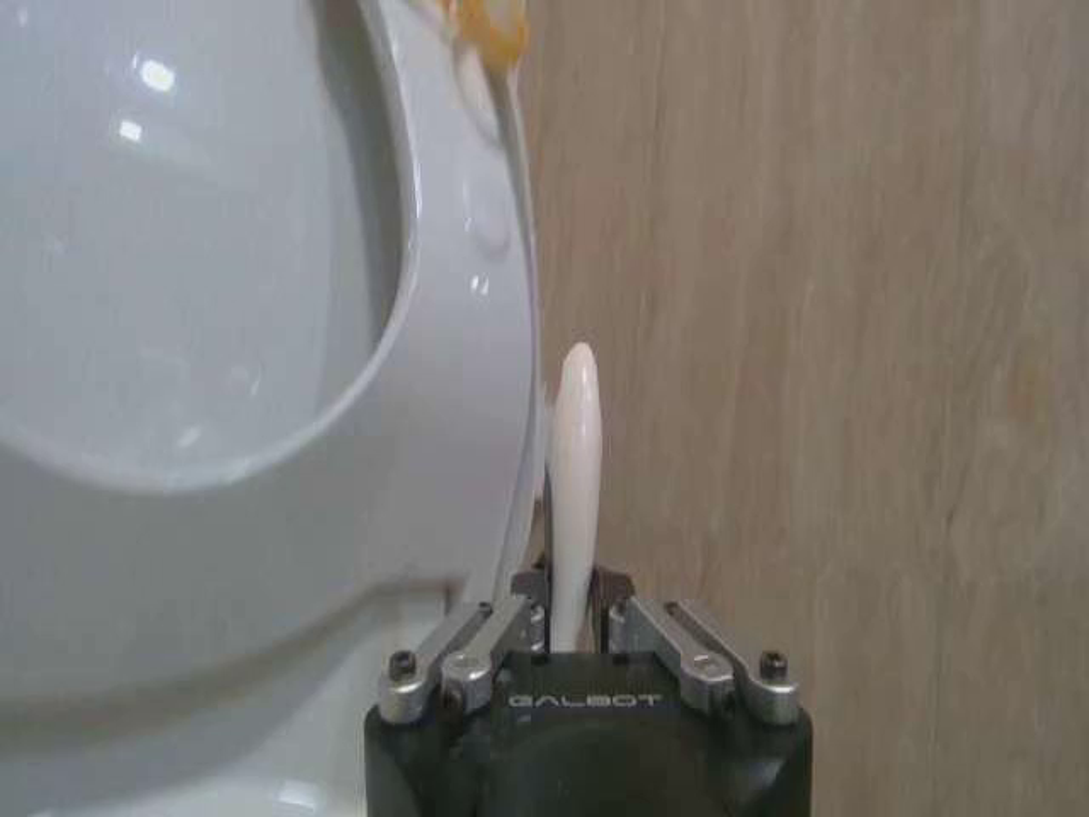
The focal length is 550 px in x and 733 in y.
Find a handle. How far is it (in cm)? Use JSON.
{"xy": [574, 494], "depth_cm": 20.5}
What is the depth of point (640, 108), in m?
0.649
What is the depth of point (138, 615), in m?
0.205
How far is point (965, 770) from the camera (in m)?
0.384
